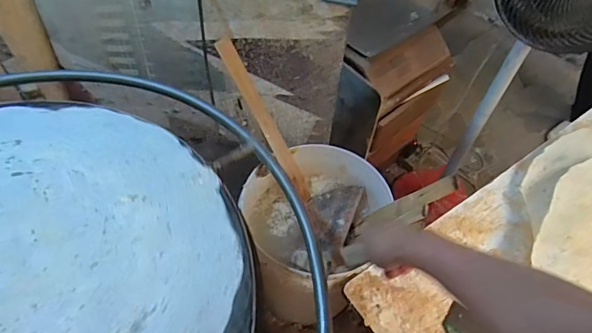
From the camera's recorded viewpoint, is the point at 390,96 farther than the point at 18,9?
Yes

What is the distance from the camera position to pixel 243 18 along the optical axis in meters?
0.830

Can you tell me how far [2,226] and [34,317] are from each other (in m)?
0.136

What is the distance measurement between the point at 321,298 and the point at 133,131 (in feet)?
1.205

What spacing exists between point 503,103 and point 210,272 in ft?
5.937

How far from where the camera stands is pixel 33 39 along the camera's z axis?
891 millimetres

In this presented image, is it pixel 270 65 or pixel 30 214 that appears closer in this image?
pixel 30 214

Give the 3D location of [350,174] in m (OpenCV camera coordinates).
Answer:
(0.115, 0.017, 0.920)

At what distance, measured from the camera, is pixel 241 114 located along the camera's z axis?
3.339ft

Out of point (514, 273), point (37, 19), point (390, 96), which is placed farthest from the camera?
point (390, 96)

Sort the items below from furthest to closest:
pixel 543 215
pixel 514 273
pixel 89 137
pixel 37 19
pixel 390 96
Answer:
pixel 390 96, pixel 37 19, pixel 543 215, pixel 89 137, pixel 514 273

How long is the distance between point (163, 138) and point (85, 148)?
110mm

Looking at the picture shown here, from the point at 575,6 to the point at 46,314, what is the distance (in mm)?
961

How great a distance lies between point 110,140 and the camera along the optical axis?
0.644 meters

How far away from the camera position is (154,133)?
655 millimetres

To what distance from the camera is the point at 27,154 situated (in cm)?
62.3

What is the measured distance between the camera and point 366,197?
904 millimetres

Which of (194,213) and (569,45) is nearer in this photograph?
(194,213)

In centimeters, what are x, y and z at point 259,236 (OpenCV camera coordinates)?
(-7.3, 13.8, 86.2)

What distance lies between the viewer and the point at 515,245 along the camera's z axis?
31.07 inches

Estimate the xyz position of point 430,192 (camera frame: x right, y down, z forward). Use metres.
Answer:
(0.228, 0.045, 0.738)

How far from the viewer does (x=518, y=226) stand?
0.806 metres

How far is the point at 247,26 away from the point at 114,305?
0.561m
